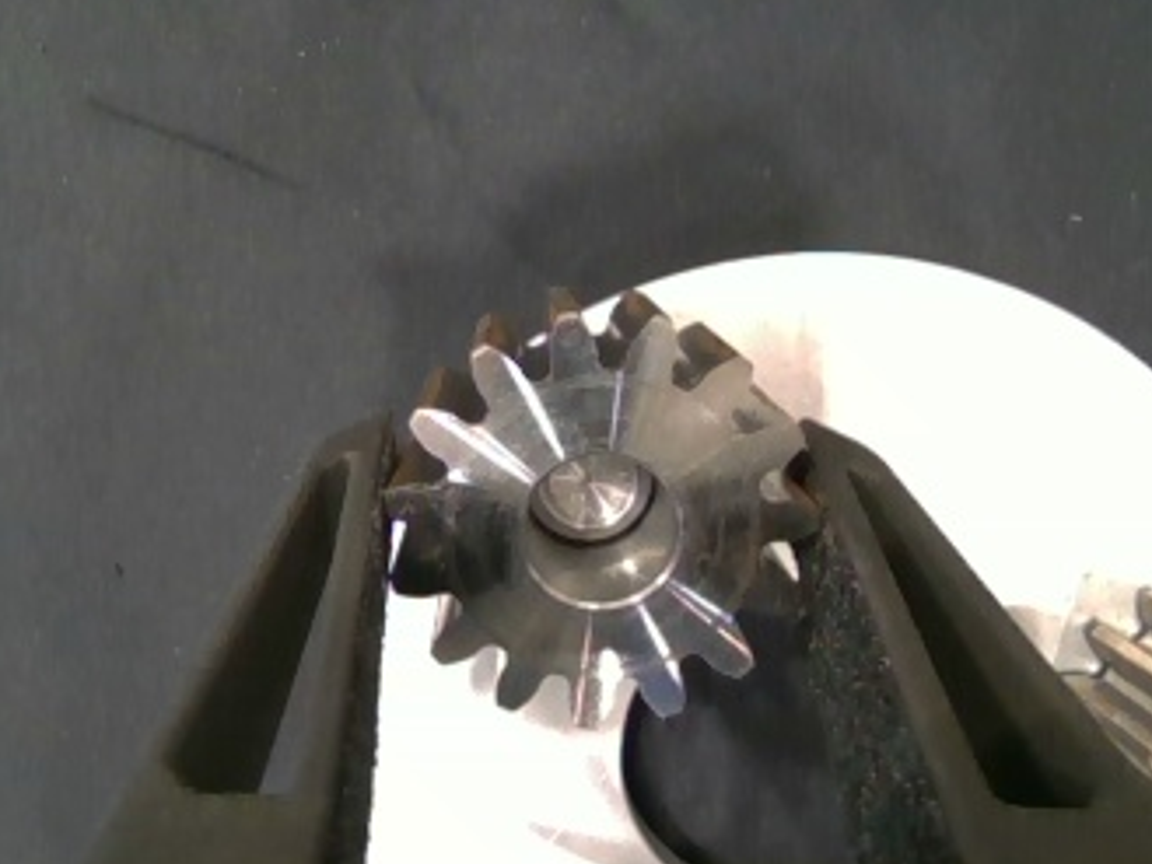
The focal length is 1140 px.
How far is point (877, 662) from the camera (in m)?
0.09
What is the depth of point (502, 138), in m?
0.15
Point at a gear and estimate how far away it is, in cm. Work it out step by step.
Position in the image: (607, 508)
Endpoints: (513, 704), (673, 327)
Size in pixels = √((673 - 513)² + (704 - 327)²) = 410 px
True size ≈ 4.1 cm
Depth = focal length · true size / size in pixels = 1140 · 4.1 / 410 = 11.4 cm
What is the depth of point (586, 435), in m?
0.11
